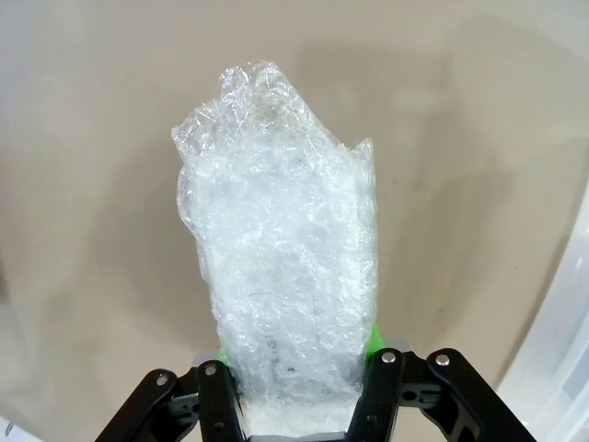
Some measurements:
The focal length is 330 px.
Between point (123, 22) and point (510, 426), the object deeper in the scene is point (123, 22).
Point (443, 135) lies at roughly 6.6 inches from the camera.
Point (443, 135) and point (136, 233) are 7.4 inches apart.
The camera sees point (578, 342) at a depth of 6.5 inches.
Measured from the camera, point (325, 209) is 3.9 inches away.
